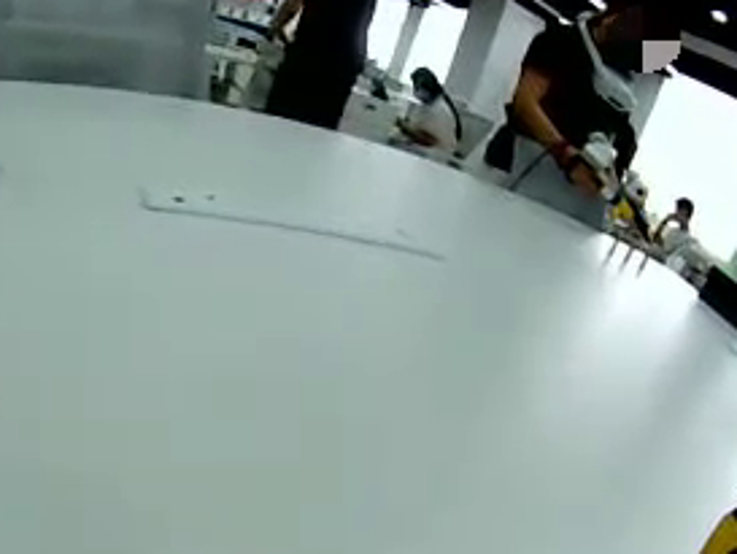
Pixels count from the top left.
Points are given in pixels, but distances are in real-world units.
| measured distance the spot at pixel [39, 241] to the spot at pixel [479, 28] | 6.250 m |
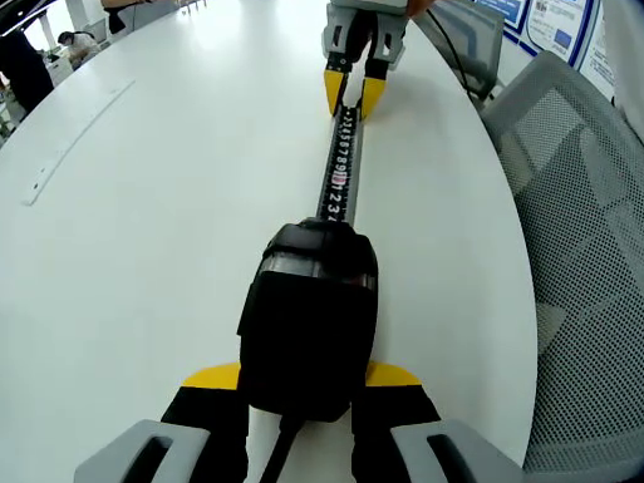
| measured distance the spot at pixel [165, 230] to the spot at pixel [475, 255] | 0.252 m |
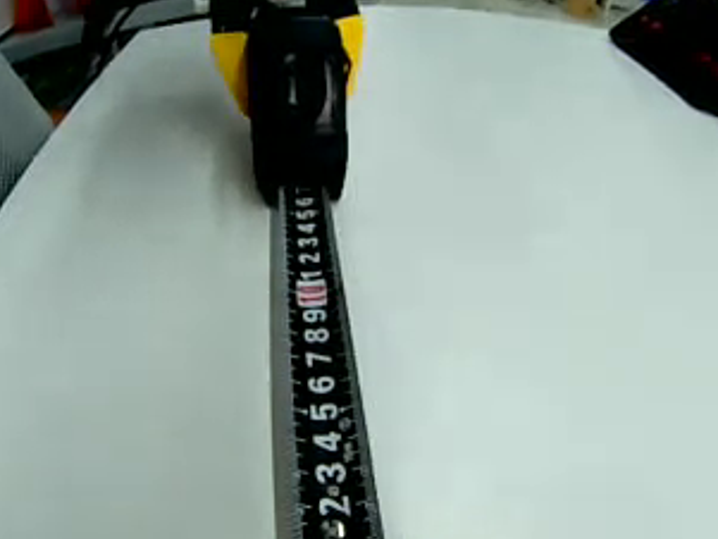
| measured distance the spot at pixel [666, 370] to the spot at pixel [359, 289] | 0.126 m |
